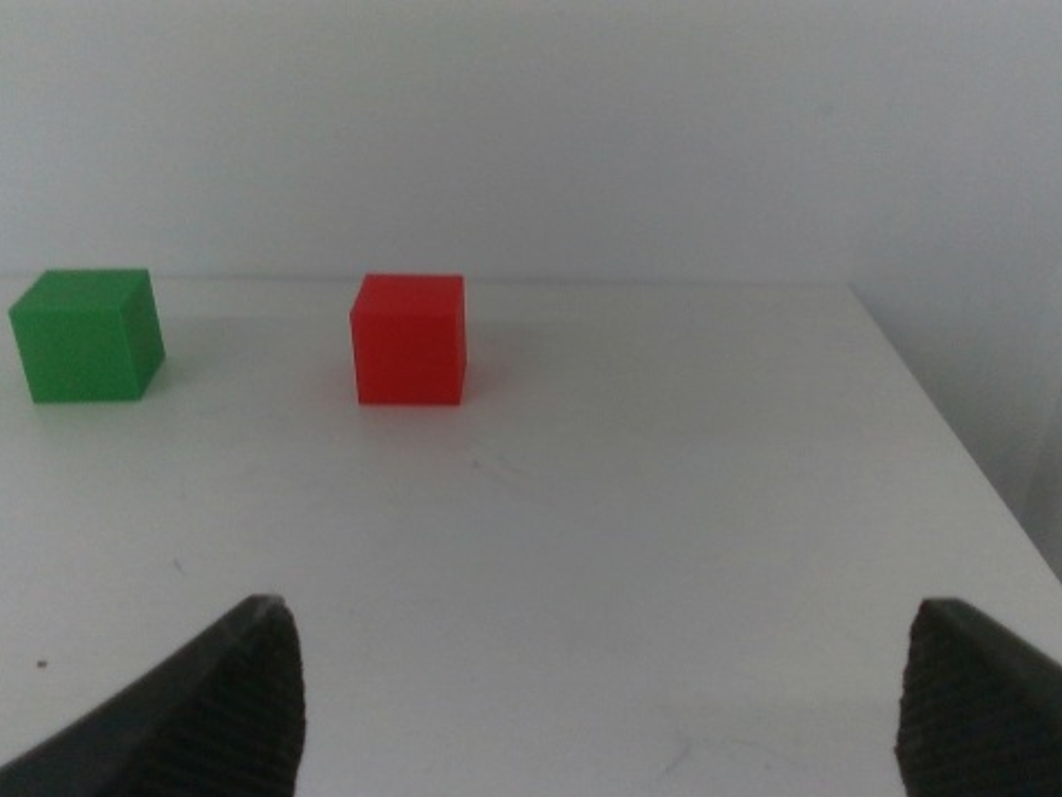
the red cube seen at <405, 317> real width: 2.1 inches.
